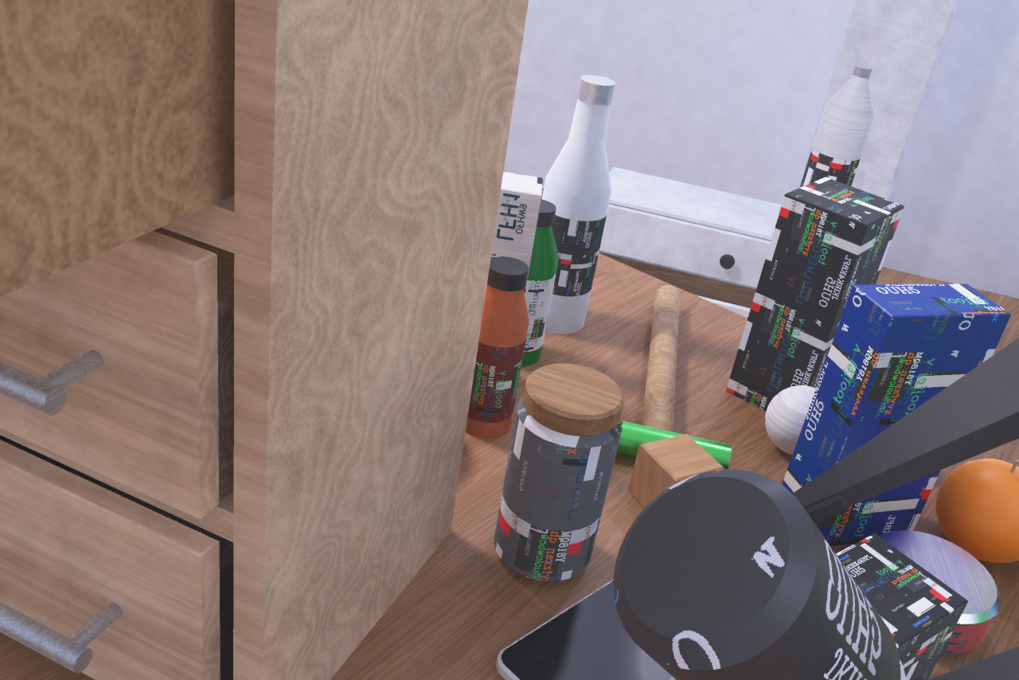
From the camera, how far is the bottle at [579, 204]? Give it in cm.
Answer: Estimated at 84.3 cm.
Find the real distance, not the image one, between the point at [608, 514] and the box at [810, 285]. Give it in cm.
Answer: Around 25.5 cm, point to point.
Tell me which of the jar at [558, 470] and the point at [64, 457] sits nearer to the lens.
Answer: It's the point at [64, 457].
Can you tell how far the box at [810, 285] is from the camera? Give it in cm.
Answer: 77.7 cm.
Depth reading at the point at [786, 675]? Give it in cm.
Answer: 27.4 cm from the camera.
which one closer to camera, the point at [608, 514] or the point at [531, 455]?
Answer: The point at [531, 455] is in front.
